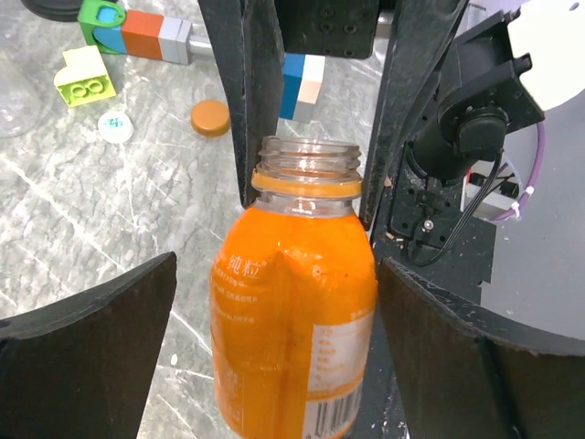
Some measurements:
<question>Test item: indicate whether the yellow-green block at x=82, y=82 is located left or right of the gripper.</question>
<answer>left</answer>
<question>How far from the tips of my gripper is the stubby orange plastic bottle at x=293, y=285? Report lengths in metres. Leave out the unit.</question>
<answer>0.036</answer>
<question>How far forward is the yellow-green block at x=82, y=82, measured from the fingertips along where the gripper points? Report lengths in metres. Leave out the unit.</question>
<answer>0.242</answer>
